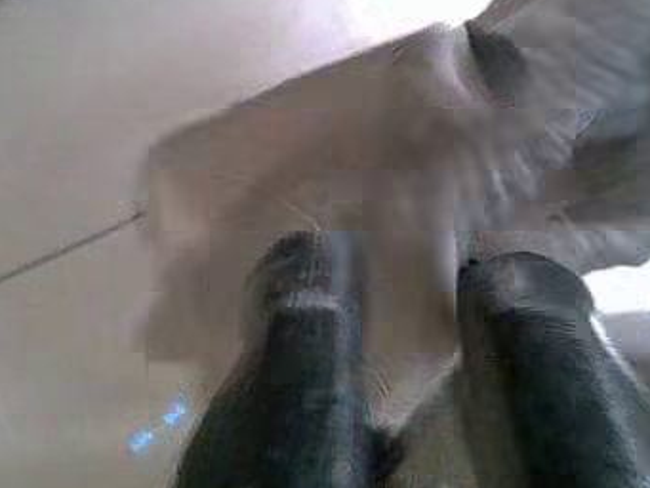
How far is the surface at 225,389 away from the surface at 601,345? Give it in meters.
0.035 meters
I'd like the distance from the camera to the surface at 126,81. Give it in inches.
33.2 inches
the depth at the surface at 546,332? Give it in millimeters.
71 millimeters
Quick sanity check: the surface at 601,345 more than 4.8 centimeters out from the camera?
Yep
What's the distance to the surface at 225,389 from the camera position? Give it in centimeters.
7.7 centimeters
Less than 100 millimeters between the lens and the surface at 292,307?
Yep
